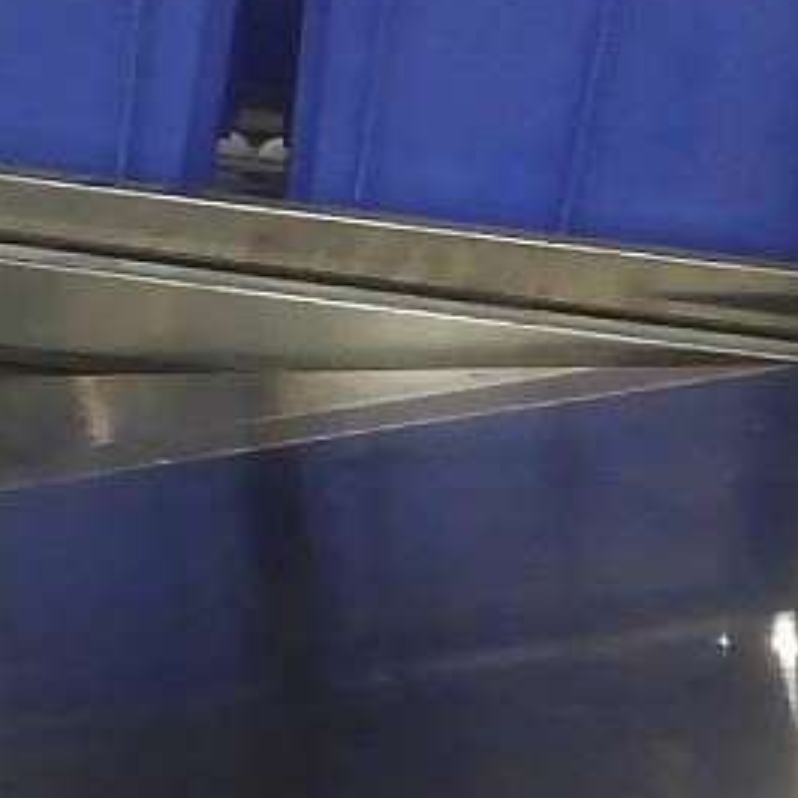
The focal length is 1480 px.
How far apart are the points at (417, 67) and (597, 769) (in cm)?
44.3
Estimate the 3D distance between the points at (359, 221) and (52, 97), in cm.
15.7
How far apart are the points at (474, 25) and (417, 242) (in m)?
0.101
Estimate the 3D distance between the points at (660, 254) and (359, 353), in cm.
16.1
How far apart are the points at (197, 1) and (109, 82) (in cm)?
5.4
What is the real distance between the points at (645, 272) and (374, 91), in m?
0.152
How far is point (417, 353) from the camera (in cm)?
66.0
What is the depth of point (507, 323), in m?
0.695
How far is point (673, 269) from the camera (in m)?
0.697
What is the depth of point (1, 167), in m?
0.698
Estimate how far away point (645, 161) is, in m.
0.703
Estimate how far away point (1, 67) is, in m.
0.694
